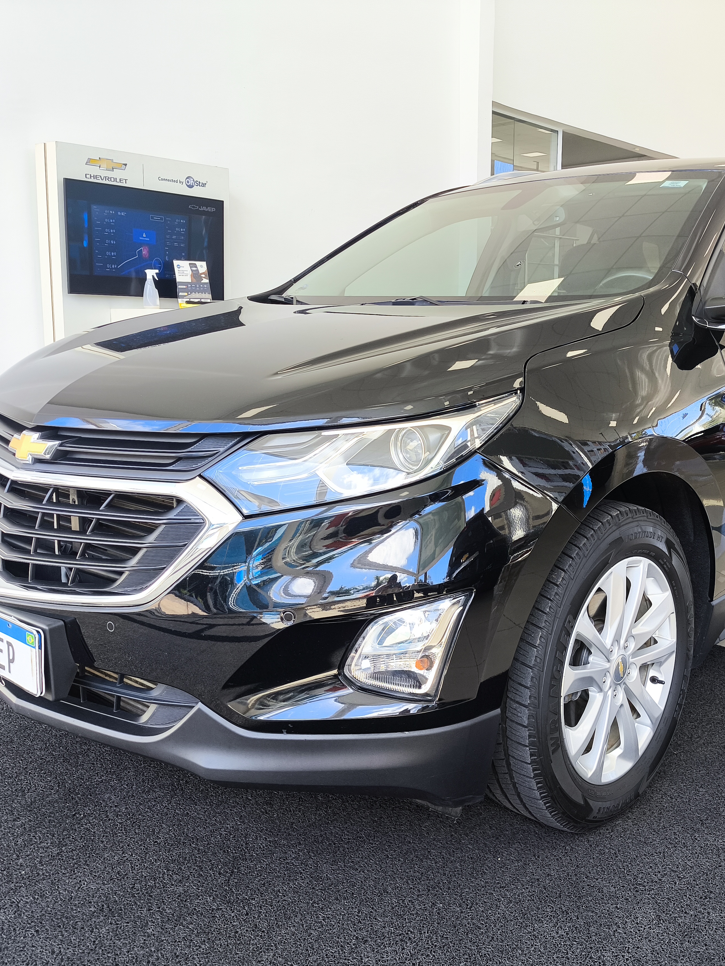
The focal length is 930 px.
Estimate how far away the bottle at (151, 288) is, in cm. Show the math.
Edge pixels: (149, 269), (151, 306)
Physical size ~ 22.7 cm
Apparent size = sqrt((151 - 149)**2 + (306 - 269)**2) = 37 px
Depth = focal length * physical size / apparent size = 930 * 22.7 / 37 = 570.6 cm
